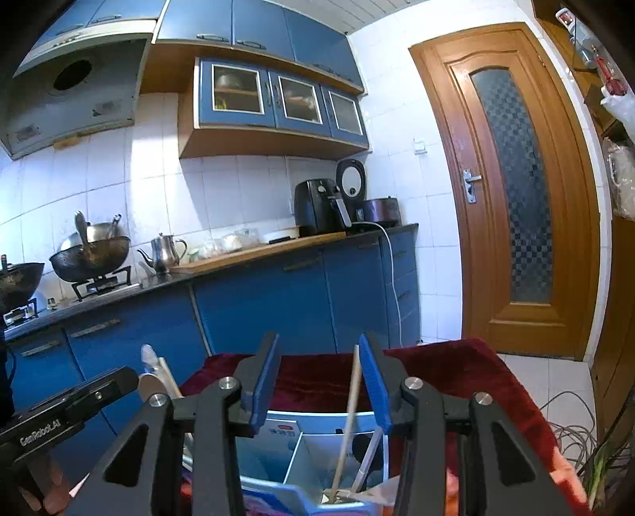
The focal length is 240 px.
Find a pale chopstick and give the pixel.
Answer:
(349, 413)

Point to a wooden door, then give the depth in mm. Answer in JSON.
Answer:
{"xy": [516, 191], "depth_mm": 858}

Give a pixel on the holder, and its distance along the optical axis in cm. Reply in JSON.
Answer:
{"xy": [278, 445], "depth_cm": 17.0}

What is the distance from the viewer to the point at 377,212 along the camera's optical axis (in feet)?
4.16

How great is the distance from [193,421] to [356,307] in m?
0.98

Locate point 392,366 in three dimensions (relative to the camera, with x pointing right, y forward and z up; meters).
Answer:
(0.029, 0.087, -0.035)

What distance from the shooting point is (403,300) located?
1.30 meters

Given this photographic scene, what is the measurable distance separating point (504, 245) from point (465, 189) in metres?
0.36

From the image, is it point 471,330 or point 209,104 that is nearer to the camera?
point 209,104

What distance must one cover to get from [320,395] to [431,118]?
145.3 centimetres

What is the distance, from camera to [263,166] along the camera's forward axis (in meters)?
1.25

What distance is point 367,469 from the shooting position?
0.13 m

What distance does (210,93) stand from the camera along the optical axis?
709 millimetres

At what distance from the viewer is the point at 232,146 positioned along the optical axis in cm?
99.8

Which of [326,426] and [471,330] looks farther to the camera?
[471,330]

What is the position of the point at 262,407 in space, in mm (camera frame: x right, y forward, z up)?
(-19, 73, -45)

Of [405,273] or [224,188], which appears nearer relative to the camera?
[224,188]

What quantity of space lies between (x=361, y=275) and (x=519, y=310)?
3.024 feet

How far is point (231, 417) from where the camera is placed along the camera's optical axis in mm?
63

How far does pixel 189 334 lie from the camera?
559 millimetres
